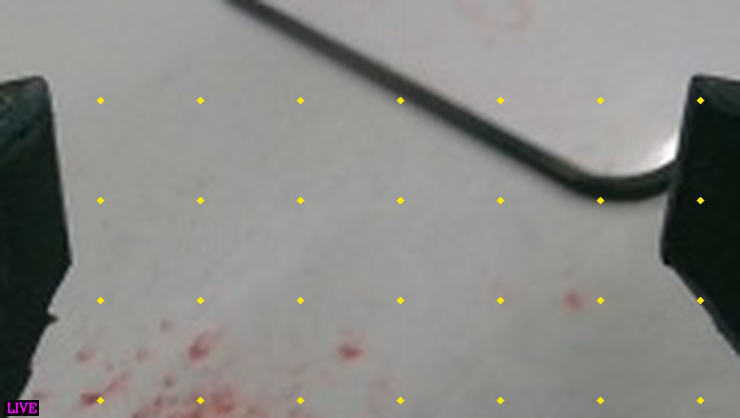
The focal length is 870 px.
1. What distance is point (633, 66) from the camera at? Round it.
The camera's distance to point (633, 66) comes out to 8 in.
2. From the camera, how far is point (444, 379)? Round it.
The camera sees point (444, 379) at a depth of 7 in.
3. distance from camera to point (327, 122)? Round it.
From the viewpoint of this photo, point (327, 122) is 9 in away.
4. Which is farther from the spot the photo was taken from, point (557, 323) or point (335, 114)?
Comparing how far point (557, 323) and point (335, 114) are from the camera, the farther is point (335, 114).
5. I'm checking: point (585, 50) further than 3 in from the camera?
yes
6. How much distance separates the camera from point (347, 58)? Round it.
In this image, the depth of point (347, 58) is roughly 9 in.
